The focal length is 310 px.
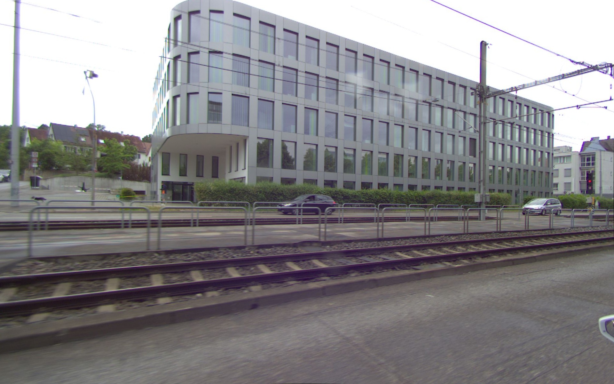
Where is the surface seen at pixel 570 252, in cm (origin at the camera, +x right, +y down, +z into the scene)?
(713, 152, 860)

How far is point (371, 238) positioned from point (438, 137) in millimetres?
38017

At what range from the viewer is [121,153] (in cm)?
7106

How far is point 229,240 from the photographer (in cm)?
825

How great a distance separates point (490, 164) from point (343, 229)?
46940 mm

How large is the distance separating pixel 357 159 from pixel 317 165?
5257mm

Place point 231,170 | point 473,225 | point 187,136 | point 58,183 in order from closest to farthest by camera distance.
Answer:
point 473,225, point 187,136, point 231,170, point 58,183

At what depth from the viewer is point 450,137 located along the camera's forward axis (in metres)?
44.6

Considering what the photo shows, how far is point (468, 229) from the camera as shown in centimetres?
1288

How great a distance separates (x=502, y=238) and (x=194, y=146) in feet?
108

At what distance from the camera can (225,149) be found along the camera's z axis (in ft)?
115

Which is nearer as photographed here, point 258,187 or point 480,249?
point 480,249

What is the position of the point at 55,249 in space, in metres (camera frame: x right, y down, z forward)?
(-5.37, 1.11, 6.67)

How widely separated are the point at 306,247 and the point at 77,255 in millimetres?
5036

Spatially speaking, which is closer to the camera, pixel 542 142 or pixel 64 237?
pixel 64 237

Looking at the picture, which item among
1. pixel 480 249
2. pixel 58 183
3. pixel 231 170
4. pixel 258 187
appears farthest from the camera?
pixel 58 183

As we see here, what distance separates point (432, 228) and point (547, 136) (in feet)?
202

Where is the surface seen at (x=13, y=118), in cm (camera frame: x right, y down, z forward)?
(-1728, -424, 1839)

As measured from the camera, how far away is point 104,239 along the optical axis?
26.3ft

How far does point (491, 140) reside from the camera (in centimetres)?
4937

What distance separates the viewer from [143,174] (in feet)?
209

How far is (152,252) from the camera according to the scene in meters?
6.76

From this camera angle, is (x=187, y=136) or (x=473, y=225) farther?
(x=187, y=136)
